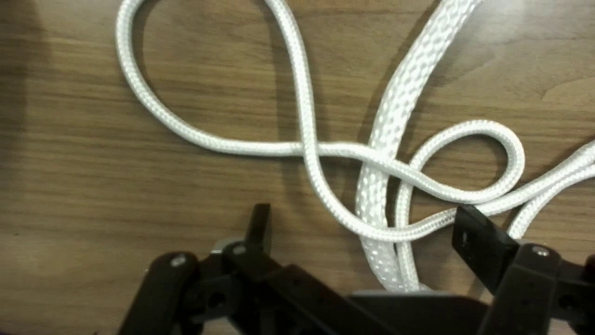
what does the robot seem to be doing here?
it looks like it's reaching for or handling some white rope on a table.
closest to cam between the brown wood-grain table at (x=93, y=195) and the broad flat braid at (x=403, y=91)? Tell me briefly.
The broad flat braid, it seems.
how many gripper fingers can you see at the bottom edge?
two fingers
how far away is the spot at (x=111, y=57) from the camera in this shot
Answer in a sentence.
I'd estimate 15.1 cm.
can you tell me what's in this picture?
a looping thin white cord crosses a wider white braid on a brown wood-grain surface, with a black gripper at the bottom edge.
